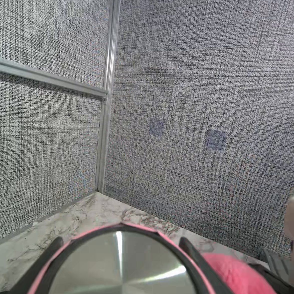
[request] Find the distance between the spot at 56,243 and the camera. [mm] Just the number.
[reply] 81
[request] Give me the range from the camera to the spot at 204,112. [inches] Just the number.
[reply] 27.2
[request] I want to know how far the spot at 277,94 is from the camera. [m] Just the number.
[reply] 0.619
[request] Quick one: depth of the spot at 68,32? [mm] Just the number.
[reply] 567
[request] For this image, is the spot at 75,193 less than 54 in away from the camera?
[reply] Yes
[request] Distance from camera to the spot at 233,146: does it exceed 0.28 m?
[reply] Yes
